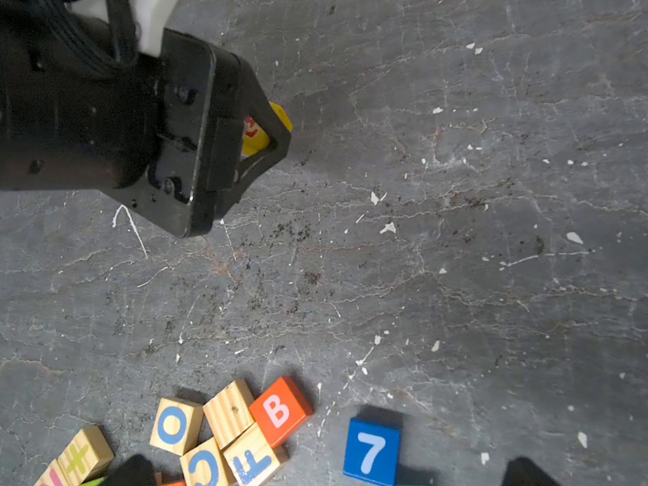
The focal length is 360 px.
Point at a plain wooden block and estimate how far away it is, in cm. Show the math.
Pixel: (226, 410)
Edge pixels: (211, 429), (252, 395)
Size in pixels = sqrt((252 - 211)^2 + (429 - 395)^2) = 53 px
Actual size ≈ 3.4 cm
Distance = focal length * actual size / size in pixels = 360 * 3.4 / 53 = 23.1 cm
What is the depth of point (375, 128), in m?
0.274
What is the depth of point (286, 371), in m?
0.248
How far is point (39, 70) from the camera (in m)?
0.103
